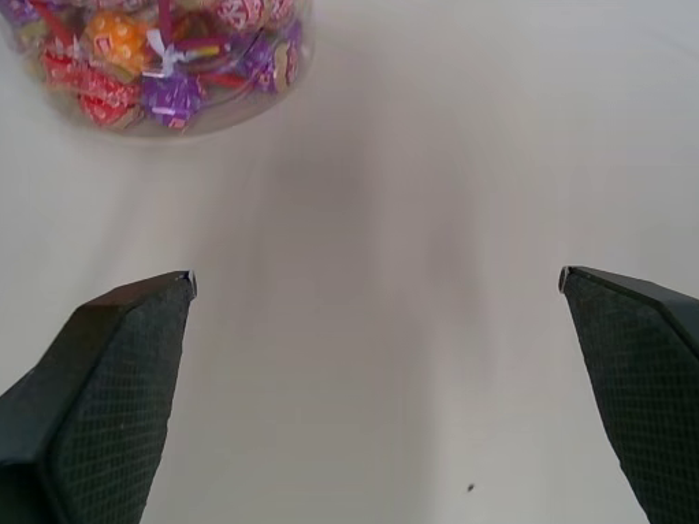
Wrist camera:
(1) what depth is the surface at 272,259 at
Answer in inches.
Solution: 7.5 inches
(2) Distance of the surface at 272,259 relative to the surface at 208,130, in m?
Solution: 0.074 metres
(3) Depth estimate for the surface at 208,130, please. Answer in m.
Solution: 0.227 metres
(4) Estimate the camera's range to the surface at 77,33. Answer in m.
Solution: 0.190 metres
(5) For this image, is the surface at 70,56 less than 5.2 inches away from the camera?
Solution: no
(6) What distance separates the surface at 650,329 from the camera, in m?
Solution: 0.074 metres
